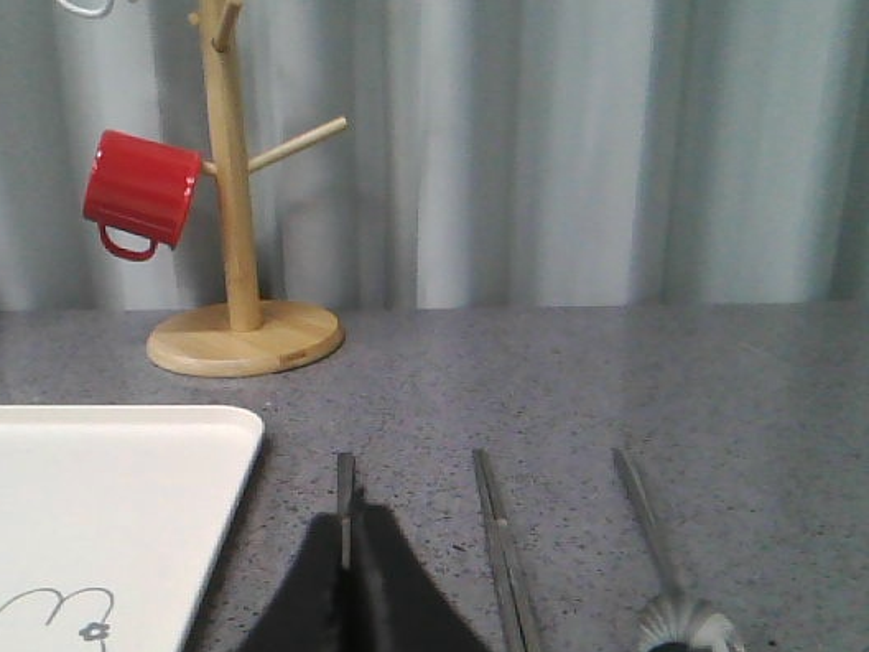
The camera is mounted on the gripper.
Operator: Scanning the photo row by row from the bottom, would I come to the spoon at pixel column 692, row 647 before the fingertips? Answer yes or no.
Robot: Yes.
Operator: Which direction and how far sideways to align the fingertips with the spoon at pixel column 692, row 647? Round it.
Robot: 12 centimetres right.
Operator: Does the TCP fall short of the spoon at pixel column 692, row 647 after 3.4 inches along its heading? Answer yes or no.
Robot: Yes.
